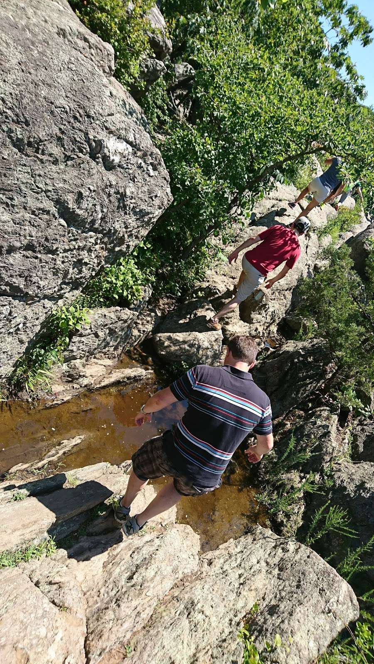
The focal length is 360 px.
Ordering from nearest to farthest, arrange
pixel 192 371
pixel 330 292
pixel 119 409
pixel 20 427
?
pixel 192 371, pixel 20 427, pixel 119 409, pixel 330 292

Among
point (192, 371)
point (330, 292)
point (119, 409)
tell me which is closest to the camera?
point (192, 371)

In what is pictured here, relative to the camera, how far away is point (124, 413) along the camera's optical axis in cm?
530

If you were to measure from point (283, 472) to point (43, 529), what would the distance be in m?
3.47

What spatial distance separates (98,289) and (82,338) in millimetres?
796

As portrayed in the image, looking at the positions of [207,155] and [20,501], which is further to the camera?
[207,155]

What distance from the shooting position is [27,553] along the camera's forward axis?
2.93m

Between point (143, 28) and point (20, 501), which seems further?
point (143, 28)

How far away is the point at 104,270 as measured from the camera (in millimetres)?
5391

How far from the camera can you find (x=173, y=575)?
3.29m

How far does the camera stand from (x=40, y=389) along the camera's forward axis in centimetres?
483

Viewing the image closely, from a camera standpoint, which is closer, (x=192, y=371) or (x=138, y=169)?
(x=192, y=371)

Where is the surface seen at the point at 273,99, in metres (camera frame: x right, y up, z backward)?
(1.30, 3.51, -5.44)

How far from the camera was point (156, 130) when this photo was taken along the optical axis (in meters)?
6.21

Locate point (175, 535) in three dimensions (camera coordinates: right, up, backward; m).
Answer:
(-0.12, -2.10, -3.71)

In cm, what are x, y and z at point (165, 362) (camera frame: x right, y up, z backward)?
(-38, -55, -638)

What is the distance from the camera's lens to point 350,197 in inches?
572

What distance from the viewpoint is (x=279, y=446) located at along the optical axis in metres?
5.71

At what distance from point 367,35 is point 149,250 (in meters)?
7.83

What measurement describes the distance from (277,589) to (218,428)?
5.52ft

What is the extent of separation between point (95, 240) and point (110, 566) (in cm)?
351

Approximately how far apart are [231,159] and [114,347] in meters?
3.59

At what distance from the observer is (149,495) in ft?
13.5
